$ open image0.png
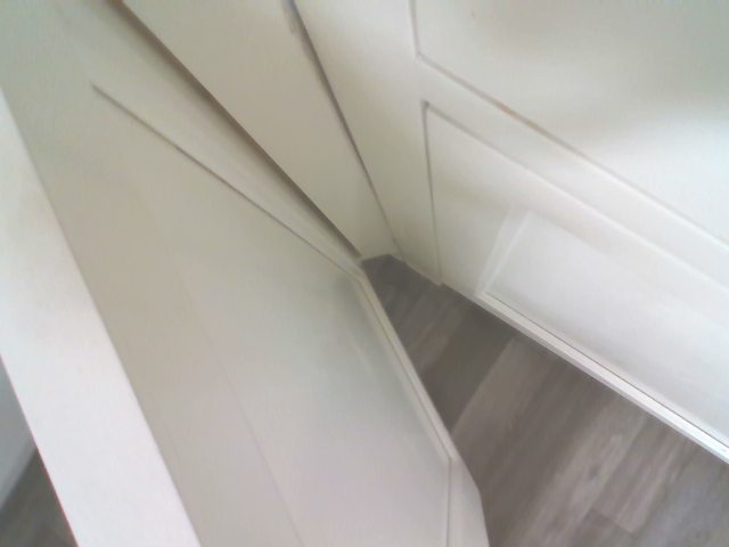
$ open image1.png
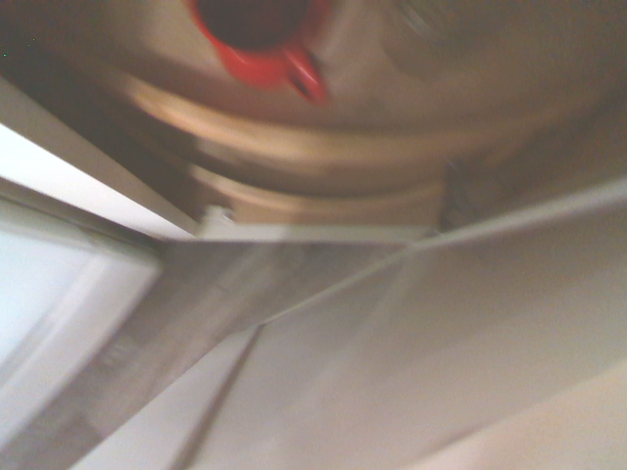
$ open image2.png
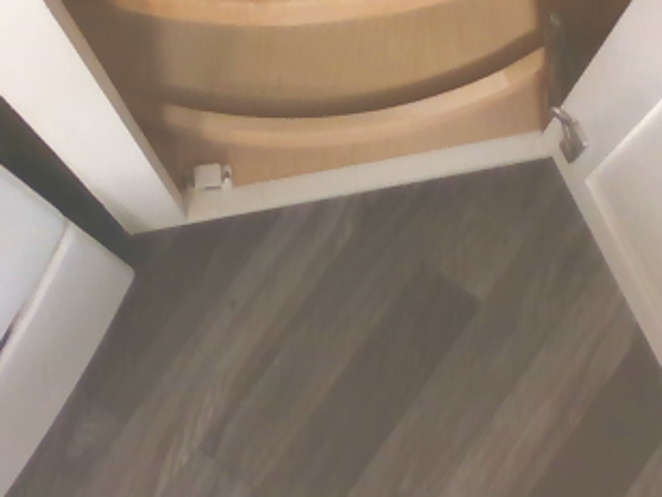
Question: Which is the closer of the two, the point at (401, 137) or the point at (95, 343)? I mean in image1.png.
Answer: the point at (401, 137)

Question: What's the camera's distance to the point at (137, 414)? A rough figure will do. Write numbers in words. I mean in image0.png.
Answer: twelve centimetres

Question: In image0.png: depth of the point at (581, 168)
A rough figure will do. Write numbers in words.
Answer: twenty-two centimetres

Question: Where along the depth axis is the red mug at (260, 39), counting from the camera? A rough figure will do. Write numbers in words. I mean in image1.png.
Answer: forty-five centimetres

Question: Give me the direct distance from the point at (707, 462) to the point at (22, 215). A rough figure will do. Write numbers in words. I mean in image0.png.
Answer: eighty-eight centimetres

